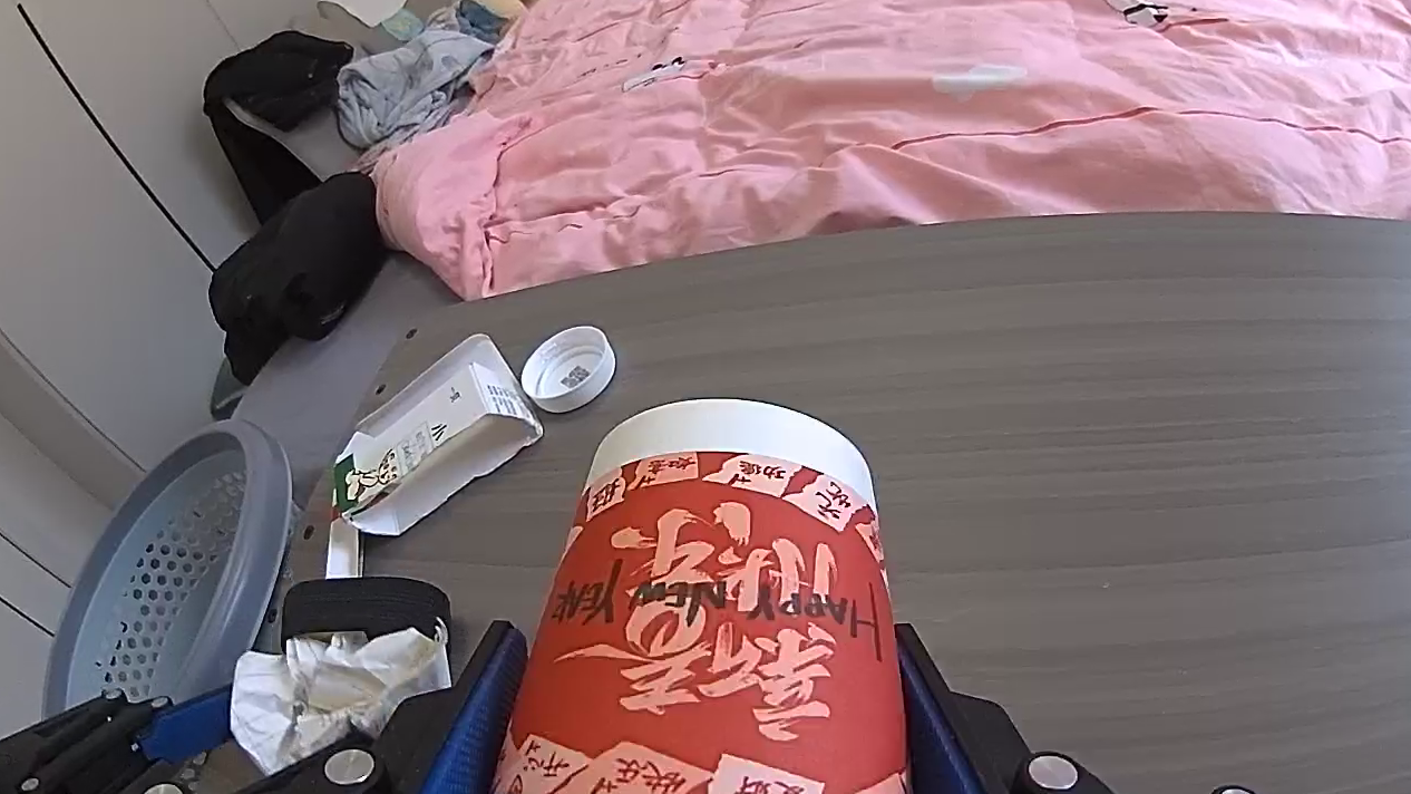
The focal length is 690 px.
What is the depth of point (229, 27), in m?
1.254
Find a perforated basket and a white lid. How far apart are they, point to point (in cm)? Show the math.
Perforated basket: pixel (172, 592), depth: about 40.5 cm
White lid: pixel (567, 371), depth: about 28.1 cm
Difference in the image plane: about 37.9 cm
Depth difference = 40.5 - 28.1 = 12.4 cm
Distance = sqrt(difference in the image plane^2 + depth difference^2) = sqrt(37.9^2 + 12.4^2) = 39.9 cm
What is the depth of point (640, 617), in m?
0.085
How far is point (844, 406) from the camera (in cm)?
22.7
